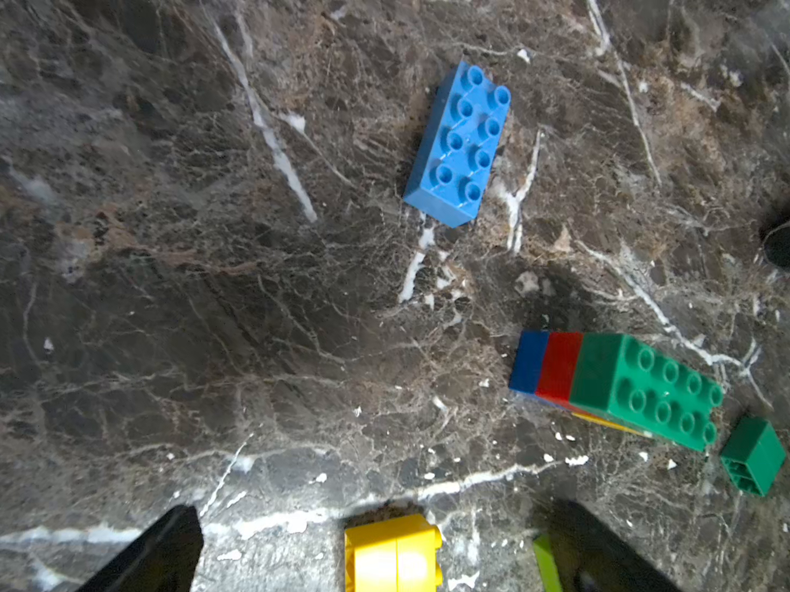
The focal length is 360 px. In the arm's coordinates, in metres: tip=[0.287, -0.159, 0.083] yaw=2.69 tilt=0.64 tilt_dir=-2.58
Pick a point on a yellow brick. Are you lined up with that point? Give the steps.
Yellow brick: pixel (390, 570)
Going straight down, the gripper lands at: (311, 444)
Error right in the picture ≈ 0.032 m
Error up in the picture ≈ -0.049 m
Picture right, in the arm's axes = (cos(yaw), sin(yaw)) = (cos(2.69), sin(2.69)) = (-0.900, 0.436)
Picture up, in the arm's axes = (-sin(yaw), cos(yaw)) = (-0.436, -0.900)
Move = error right · picture right + error up · picture up = 0.032 · (-0.900, 0.436) + (-0.049) · (-0.436, -0.900) = (-0.007, 0.058) m
Target = tip + move = (0.287, -0.159) + (-0.007, 0.058) = (0.280, -0.101) m
Distance to move = √((-0.007)² + 0.058²) = 0.058 m
Lined up (within 0.02 m)? 0.058 ≥ 0.02, so no
